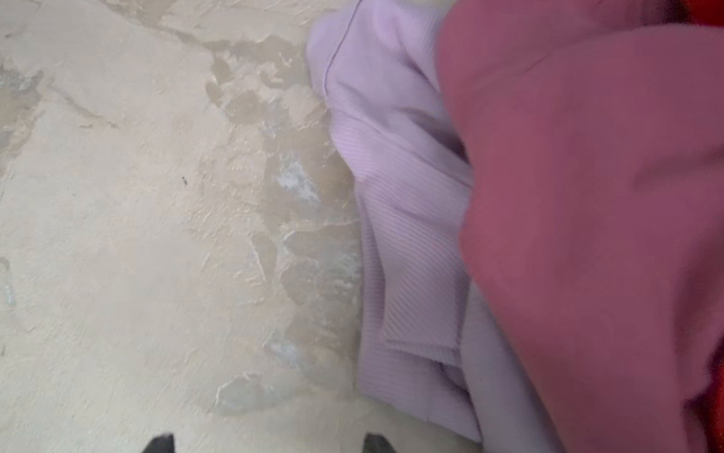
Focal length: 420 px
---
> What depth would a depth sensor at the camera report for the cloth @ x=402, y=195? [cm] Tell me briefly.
Depth: 16.7 centimeters.
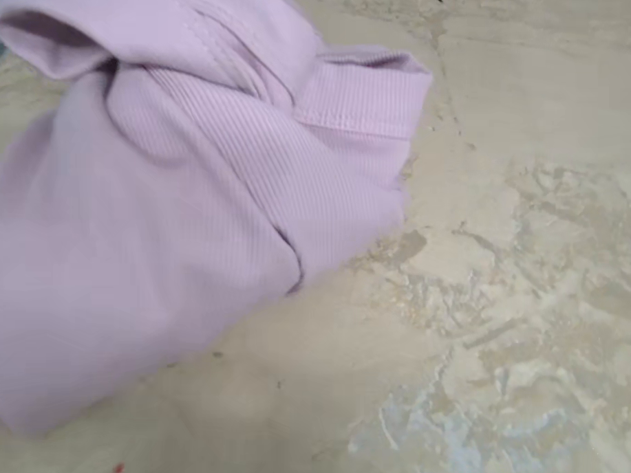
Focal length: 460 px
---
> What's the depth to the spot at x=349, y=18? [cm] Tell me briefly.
30.1 centimeters or so.
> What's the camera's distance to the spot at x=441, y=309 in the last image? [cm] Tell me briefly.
18.3 centimeters from the camera.
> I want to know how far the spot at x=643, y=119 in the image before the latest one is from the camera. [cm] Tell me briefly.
About 13.5 centimeters from the camera.
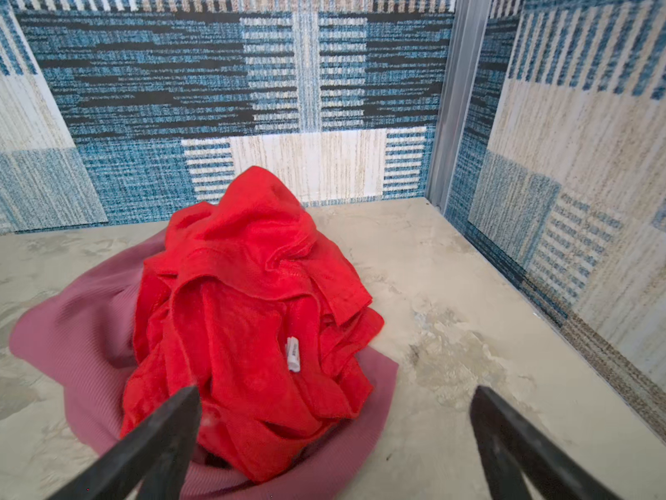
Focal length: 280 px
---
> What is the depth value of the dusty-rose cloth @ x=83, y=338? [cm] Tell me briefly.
It's 17.6 centimeters away.
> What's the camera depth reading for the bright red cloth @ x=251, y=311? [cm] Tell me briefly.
About 19.7 centimeters.
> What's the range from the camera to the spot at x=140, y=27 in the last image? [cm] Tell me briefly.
The camera is 34.9 centimeters from the spot at x=140, y=27 in the last image.
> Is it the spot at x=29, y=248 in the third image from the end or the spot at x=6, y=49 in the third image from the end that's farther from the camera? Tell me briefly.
The spot at x=6, y=49 in the third image from the end is deeper.
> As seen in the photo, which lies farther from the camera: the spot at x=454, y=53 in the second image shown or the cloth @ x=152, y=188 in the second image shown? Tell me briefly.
I'd go with the spot at x=454, y=53 in the second image shown.
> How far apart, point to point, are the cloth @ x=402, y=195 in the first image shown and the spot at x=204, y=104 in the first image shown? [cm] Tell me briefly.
That's roughly 10.9 centimeters.
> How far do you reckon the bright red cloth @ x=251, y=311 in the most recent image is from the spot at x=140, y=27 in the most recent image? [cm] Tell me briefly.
Somewhere around 38.4 centimeters.
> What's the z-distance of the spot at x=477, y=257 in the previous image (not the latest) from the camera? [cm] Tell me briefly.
19.8 centimeters or so.
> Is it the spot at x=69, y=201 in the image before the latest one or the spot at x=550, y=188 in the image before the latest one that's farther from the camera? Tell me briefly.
The spot at x=550, y=188 in the image before the latest one is further.
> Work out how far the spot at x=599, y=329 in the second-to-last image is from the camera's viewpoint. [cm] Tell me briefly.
I'd estimate 18.2 centimeters.
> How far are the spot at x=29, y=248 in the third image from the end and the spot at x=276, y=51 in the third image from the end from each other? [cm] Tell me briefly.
15.2 centimeters
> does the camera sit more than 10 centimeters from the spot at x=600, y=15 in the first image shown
Yep
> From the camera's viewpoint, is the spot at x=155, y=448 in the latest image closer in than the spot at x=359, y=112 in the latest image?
Yep
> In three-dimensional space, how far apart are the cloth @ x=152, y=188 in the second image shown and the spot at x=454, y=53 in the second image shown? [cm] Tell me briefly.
roughly 21.7 centimeters
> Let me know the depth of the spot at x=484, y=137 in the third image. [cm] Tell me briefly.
Estimated at 40.5 centimeters.
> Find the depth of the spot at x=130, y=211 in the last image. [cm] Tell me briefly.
Close to 46.0 centimeters.
